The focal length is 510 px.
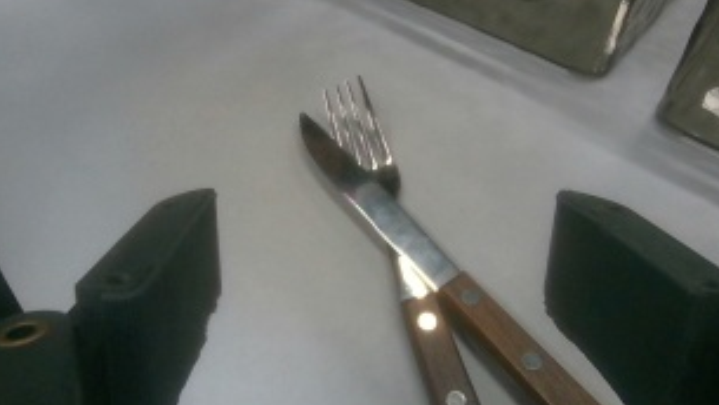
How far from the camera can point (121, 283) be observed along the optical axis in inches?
2.61

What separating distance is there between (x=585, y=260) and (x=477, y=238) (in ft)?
0.370

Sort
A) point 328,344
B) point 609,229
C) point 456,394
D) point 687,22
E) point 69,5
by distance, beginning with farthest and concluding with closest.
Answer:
1. point 69,5
2. point 687,22
3. point 328,344
4. point 456,394
5. point 609,229

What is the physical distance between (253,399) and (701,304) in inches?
5.76

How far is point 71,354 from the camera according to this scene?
60 mm

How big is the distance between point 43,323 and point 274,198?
160 millimetres

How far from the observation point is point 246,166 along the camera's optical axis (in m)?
0.236

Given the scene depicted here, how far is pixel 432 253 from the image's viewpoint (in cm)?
19.3

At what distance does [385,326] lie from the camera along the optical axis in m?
0.187

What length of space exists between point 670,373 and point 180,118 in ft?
0.783

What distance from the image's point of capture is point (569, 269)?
95 millimetres

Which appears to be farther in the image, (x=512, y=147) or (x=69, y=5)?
(x=69, y=5)

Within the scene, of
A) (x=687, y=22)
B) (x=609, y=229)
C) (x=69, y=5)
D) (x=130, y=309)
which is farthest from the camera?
(x=69, y=5)

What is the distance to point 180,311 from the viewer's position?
0.078m

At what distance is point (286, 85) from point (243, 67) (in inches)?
1.23

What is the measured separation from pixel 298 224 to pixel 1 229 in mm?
142

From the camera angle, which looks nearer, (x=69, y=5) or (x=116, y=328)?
(x=116, y=328)

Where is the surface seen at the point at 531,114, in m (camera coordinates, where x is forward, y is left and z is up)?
(0.235, -0.078, 0.040)

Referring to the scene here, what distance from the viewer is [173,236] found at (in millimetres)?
79

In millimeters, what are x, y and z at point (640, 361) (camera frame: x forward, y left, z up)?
(79, -42, -24)

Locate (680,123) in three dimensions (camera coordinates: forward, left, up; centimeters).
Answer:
(21.5, -13.2, 3.3)

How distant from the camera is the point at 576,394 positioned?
0.158 metres

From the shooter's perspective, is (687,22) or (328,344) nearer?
(328,344)
